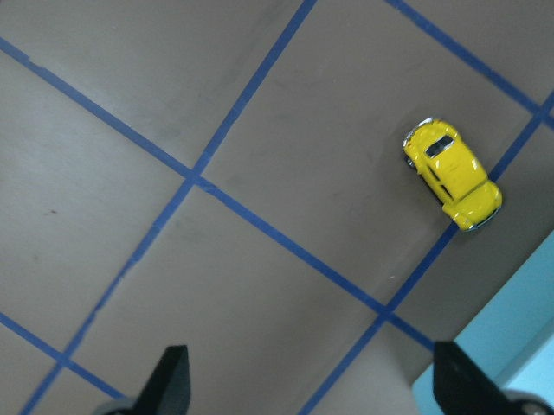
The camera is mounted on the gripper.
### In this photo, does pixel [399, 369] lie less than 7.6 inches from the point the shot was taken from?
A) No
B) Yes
A) No

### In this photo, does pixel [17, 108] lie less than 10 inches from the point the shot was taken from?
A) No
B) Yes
A) No

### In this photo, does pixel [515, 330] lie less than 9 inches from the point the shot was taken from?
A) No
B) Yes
A) No

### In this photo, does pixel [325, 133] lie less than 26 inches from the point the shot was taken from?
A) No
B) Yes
B) Yes

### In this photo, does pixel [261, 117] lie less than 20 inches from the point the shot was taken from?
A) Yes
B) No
A) Yes

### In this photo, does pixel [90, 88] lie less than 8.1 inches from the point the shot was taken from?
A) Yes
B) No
B) No

